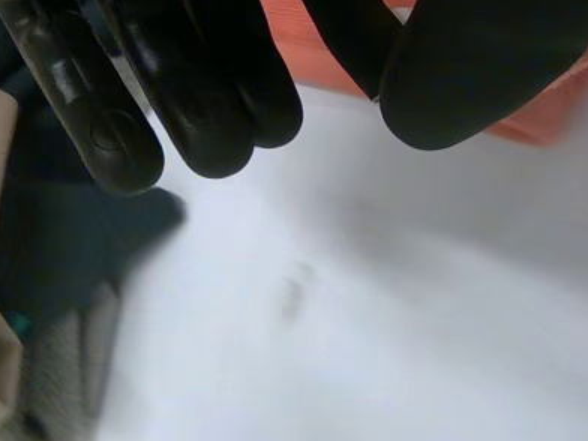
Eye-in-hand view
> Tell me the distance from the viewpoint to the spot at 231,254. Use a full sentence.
The spot at 231,254 appears at a camera distance of 12 inches.
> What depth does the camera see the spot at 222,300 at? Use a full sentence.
The spot at 222,300 is at a depth of 12 inches.
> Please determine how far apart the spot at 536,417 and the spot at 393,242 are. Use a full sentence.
The spot at 393,242 lies at a distance from the spot at 536,417 of about 3 inches.
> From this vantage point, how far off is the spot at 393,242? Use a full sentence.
Seen from the camera, the spot at 393,242 lies at a depth of 10 inches.
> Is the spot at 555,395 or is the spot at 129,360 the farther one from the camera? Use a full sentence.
Of the spot at 555,395 and the spot at 129,360, the one with the larger depth is the spot at 129,360.
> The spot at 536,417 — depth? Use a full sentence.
The spot at 536,417 lies at roughly 9 inches from the camera.
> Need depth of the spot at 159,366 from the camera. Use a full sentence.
In camera coordinates, the spot at 159,366 has a depth of 13 inches.
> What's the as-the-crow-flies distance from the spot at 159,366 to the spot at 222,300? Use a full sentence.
The 3D distance between the spot at 159,366 and the spot at 222,300 comes to 2 inches.
